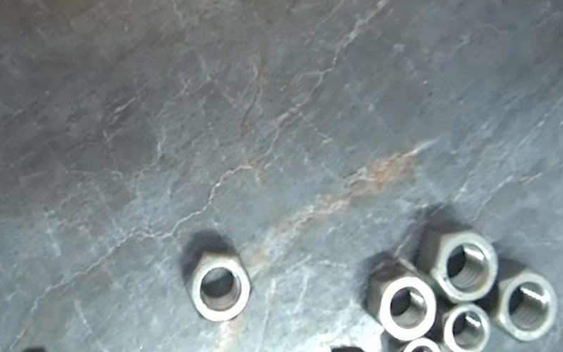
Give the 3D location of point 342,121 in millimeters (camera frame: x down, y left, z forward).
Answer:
(-21, -22, 192)

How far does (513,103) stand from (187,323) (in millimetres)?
152

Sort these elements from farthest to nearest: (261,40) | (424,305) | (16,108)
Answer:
1. (424,305)
2. (261,40)
3. (16,108)

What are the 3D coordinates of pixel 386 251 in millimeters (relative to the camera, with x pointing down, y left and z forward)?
(25, -38, 203)

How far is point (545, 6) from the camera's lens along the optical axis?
0.213 m

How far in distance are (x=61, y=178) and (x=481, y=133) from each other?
0.538ft

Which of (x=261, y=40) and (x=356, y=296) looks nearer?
(x=261, y=40)

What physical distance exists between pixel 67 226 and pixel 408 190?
131 millimetres

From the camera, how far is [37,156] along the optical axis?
15.9 cm

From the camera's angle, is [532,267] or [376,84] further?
[532,267]

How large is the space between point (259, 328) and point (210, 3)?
11.5cm

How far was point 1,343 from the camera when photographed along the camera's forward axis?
0.533 ft

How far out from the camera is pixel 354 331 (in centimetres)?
20.2

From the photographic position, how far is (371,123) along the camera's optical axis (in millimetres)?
196

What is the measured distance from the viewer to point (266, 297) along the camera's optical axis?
0.625 ft

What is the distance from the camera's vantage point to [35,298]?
164 mm

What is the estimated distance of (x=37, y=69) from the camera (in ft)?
0.508

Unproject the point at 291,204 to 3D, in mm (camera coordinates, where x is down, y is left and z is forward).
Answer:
(9, -2, 189)

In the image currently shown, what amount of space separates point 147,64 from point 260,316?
0.098 metres

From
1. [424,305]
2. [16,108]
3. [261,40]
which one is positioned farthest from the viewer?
[424,305]

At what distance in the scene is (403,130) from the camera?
0.656 feet

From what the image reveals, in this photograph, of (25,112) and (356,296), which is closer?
(25,112)

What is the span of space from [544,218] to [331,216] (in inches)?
3.52
